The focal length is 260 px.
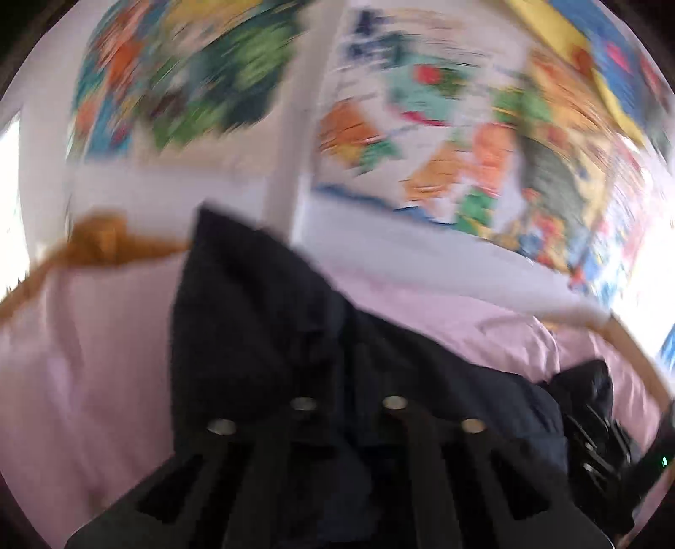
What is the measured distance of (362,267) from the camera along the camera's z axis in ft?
1.237

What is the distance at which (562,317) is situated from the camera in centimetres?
42.1

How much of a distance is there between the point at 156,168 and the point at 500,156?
500 millimetres

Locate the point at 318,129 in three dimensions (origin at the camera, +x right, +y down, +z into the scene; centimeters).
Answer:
(-2.8, -18.7, 26.8)

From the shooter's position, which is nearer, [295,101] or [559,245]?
[295,101]

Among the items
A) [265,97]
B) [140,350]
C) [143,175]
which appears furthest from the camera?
[143,175]

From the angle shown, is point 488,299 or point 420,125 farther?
point 488,299

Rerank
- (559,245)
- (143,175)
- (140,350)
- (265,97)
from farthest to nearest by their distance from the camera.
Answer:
(559,245) → (143,175) → (265,97) → (140,350)

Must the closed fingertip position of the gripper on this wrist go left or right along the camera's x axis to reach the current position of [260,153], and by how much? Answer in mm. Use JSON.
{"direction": "left", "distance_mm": 105}

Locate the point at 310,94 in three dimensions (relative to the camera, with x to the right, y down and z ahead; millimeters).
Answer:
(-38, -228, 245)

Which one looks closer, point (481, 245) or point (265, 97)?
point (265, 97)

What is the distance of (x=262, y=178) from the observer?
0.305m

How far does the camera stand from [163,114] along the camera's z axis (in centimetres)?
24.0

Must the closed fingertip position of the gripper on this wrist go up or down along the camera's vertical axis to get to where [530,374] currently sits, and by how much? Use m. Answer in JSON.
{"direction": "down", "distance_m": 0.077}

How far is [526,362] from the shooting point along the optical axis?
0.852 feet

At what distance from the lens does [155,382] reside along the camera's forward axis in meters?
0.117

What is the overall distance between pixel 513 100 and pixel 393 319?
34.7 centimetres

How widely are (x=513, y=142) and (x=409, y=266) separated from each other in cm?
24.9

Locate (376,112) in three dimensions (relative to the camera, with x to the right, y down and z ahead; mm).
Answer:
(40, -205, 255)

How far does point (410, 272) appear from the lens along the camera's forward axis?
0.379 m

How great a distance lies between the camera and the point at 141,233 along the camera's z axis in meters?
0.317

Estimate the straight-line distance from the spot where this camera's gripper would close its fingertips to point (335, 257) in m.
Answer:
0.250

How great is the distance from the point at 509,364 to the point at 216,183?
1.443 ft

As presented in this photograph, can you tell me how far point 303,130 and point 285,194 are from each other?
87 millimetres

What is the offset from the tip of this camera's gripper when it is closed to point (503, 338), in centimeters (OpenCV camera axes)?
(20.0, 3.0, 14.1)

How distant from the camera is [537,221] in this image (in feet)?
1.071

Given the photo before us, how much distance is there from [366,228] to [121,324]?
0.302 metres
